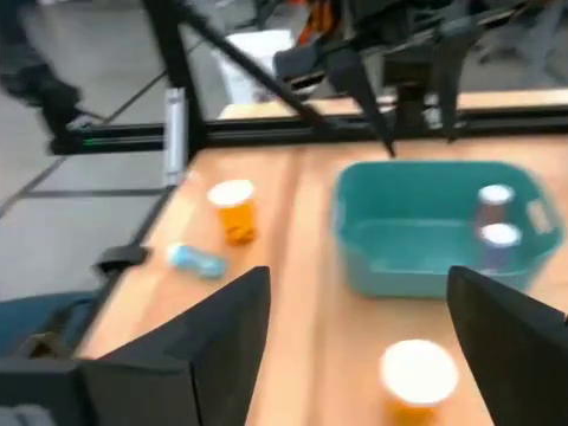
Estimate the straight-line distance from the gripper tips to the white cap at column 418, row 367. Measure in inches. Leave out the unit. 6.9
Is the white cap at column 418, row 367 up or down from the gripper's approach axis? down
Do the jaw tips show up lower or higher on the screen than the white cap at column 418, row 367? higher
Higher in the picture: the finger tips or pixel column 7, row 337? the finger tips
